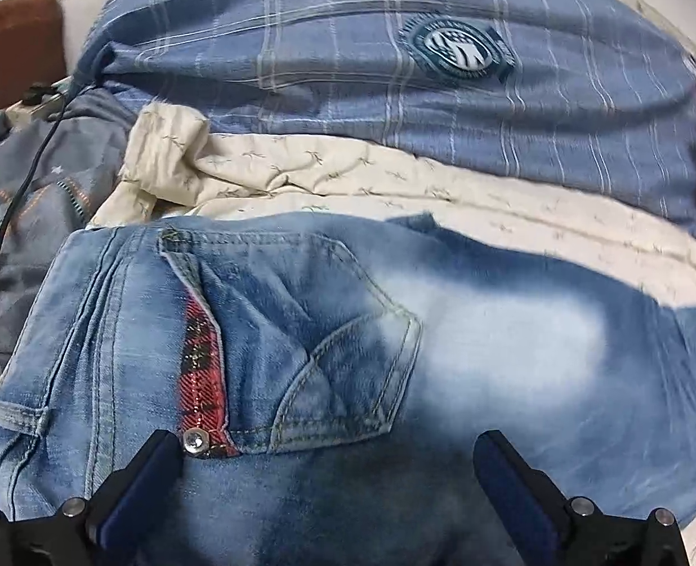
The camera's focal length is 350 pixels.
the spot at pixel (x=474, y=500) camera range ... 112 millimeters
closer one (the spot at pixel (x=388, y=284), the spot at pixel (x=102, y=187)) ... The spot at pixel (x=388, y=284)
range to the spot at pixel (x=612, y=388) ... 156 millimeters
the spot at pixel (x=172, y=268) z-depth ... 151 millimeters
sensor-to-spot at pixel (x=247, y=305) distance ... 142 millimeters
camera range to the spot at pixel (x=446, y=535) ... 97 millimeters
